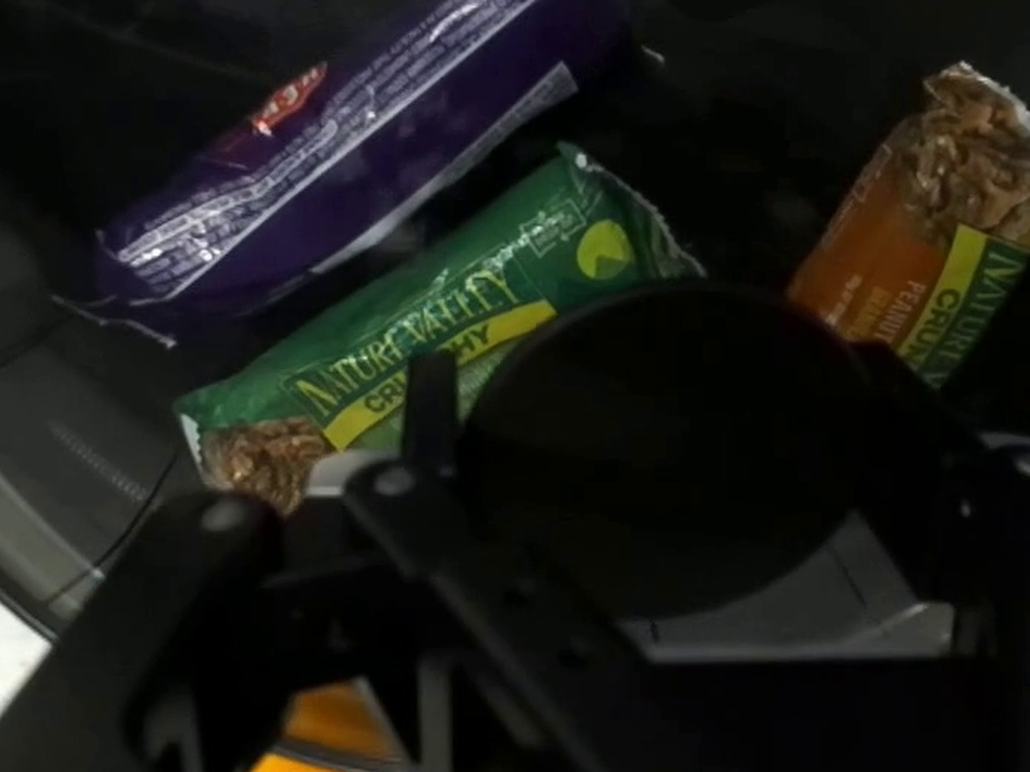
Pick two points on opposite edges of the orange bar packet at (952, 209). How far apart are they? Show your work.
Physical size: about 4.1 cm
Endpoints: (874, 154), (1026, 262)
Size in the image = sqrt((1026 - 874)^2 + (262 - 154)^2) = 186 px
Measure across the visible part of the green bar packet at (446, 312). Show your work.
Physical size: about 10.9 cm
Endpoints: (251, 423), (645, 201)
Size in the image = sqrt((645 - 251)^2 + (423 - 201)^2) = 452 px
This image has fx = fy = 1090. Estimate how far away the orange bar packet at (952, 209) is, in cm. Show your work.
Distance = focal length * physical size / size in the image = 1090 * 4.1 / 186 = 24.0 cm
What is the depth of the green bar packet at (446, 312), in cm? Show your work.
Distance = focal length * physical size / size in the image = 1090 * 10.9 / 452 = 26.3 cm
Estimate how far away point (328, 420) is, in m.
0.266
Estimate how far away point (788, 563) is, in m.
0.151
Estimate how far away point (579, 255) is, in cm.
24.7
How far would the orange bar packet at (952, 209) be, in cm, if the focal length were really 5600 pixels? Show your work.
Distance = focal length * physical size / size in the image = 5600 * 4.1 / 186 = 123.4 cm
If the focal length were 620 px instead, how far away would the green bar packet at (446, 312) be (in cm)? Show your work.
Distance = focal length * physical size / size in the image = 620 * 10.9 / 452 = 15.0 cm
